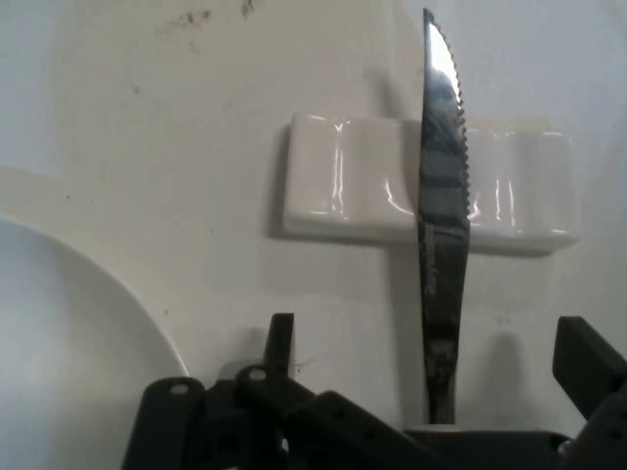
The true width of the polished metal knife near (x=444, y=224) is 1.6 centimetres.
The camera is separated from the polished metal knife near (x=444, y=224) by 19.6 centimetres.
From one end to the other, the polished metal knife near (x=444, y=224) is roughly 13.7 centimetres.
